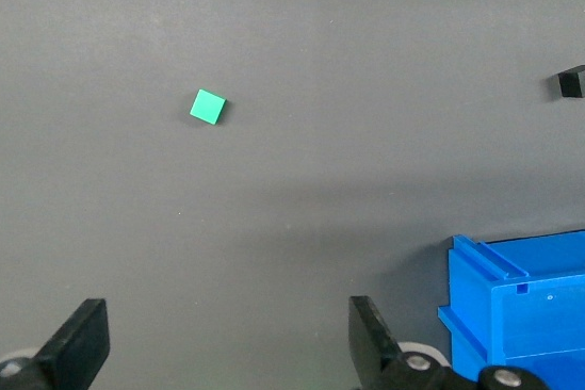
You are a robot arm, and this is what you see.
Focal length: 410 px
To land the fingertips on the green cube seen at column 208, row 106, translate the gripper 5 centimetres left, 11 centimetres up and 39 centimetres forward.
